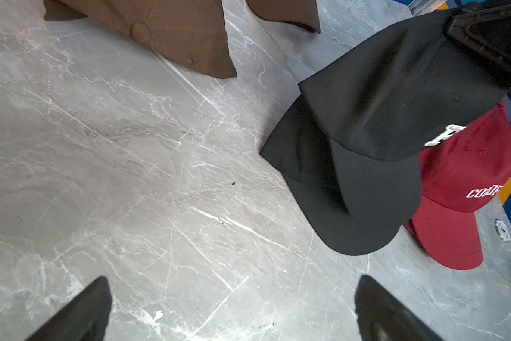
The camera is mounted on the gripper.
In which lateral direction, left or right, does the black cap near column 404, row 91 sit relative to the gripper?
a. left b. right

b. right

Which direction, up or down in its own view, must the hand go to point right at the black cap near column 404, row 91?
a. up b. down

a. up

Tell me how much farther the gripper must advance to line up with the black cap near column 404, row 91.
a. 0.159 m b. 0.305 m c. 0.083 m d. 0.586 m

a. 0.159 m

